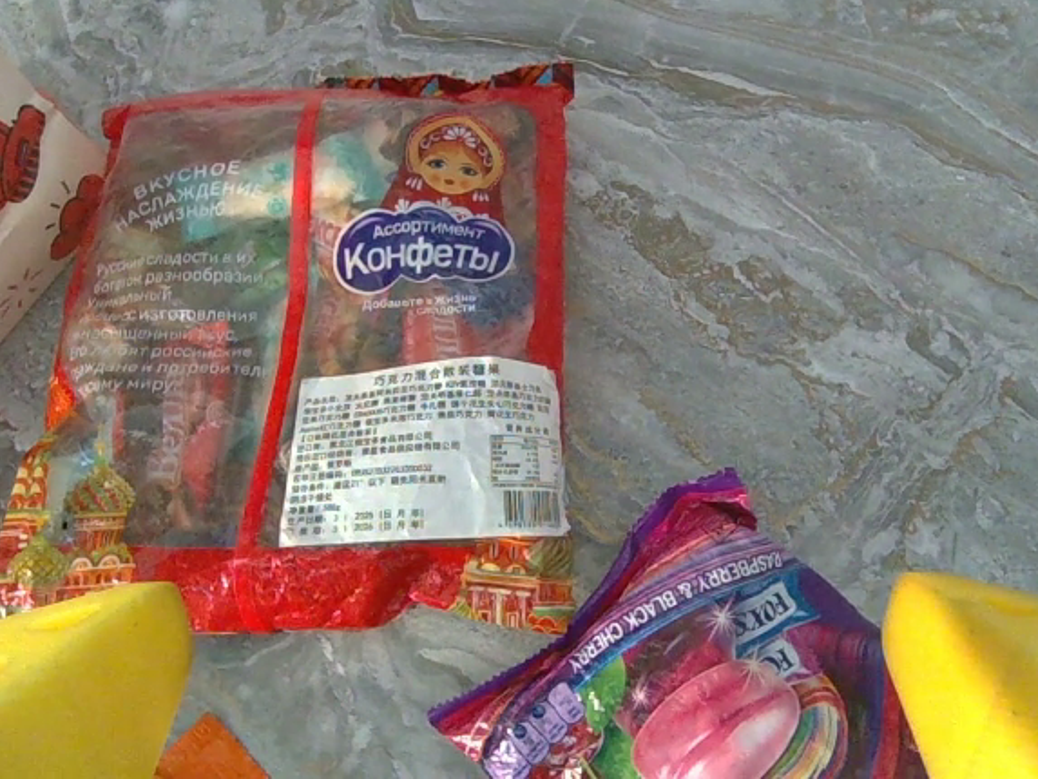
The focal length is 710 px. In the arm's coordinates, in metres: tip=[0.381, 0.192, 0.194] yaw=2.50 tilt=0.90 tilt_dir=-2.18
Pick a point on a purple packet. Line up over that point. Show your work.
Purple packet: pixel (701, 680)
Going straight down, the gripper lands at: (557, 656)
Error right in the picture: about 0.042 m
Error up in the picture: about -0.007 m
Picture right, in the arm's axes = (cos(yaw), sin(yaw)) = (cos(2.50), sin(2.50)) = (-0.801, 0.598)
Picture up, in the arm's axes = (-sin(yaw), cos(yaw)) = (-0.598, -0.801)
Move = error right * picture right + error up * picture up = 0.042 * (-0.801, 0.598) + (-0.007) * (-0.598, -0.801) = (-0.029, 0.031) m
Target = tip + move = (0.381, 0.192) + (-0.029, 0.031) = (0.352, 0.223) m
Length of the move = sqrt((-0.029)^2 + 0.031^2) = 0.042 m
Lined up before moving (within 0.02 m)? 0.042 >= 0.02, so no
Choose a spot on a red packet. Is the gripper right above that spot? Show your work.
Red packet: pixel (312, 345)
Going straight down, the gripper lands at: (557, 656)
Error right in the picture: about -0.086 m
Error up in the picture: about 0.105 m
Picture right, in the arm's axes = (cos(yaw), sin(yaw)) = (cos(2.50), sin(2.50)) = (-0.801, 0.598)
Picture up, in the arm's axes = (-sin(yaw), cos(yaw)) = (-0.598, -0.801)
Move = error right * picture right + error up * picture up = -0.086 * (-0.801, 0.598) + 0.105 * (-0.598, -0.801) = (0.006, -0.136) m
Target = tip + move = (0.381, 0.192) + (0.006, -0.136) = (0.387, 0.056) m
Length of the move = sqrt(0.006^2 + (-0.136)^2) = 0.136 m
Lined up (within 0.02 m)? 0.136 >= 0.02, so no
